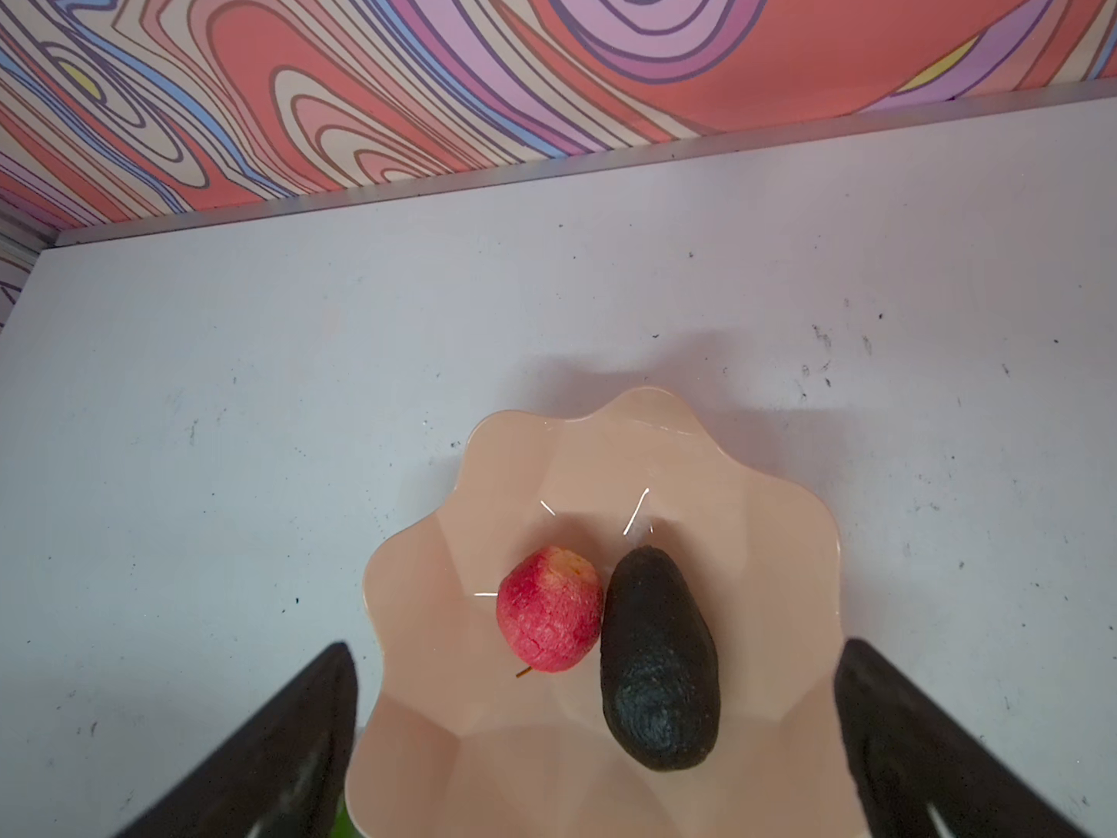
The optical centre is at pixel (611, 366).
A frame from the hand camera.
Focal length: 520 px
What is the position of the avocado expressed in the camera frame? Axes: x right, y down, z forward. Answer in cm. (3.2, 12.4, 23.6)
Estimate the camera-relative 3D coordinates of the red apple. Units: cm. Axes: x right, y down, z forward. (-2.1, 10.8, 25.9)
